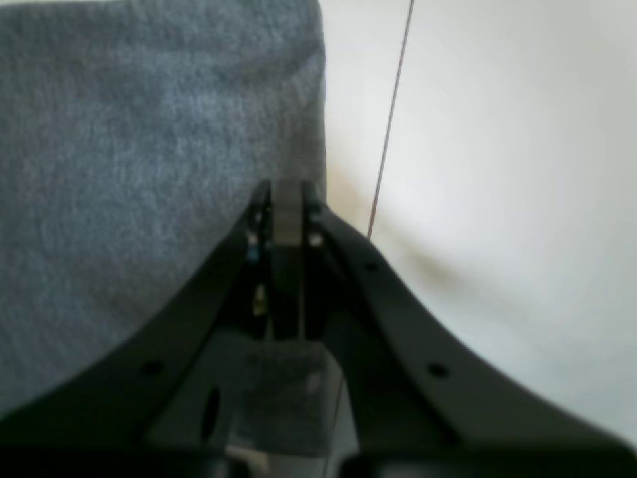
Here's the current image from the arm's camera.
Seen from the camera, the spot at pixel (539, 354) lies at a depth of 19 centimetres.
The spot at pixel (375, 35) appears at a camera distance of 17 centimetres.
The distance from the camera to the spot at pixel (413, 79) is 17 centimetres.
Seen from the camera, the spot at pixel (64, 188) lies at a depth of 18 centimetres.
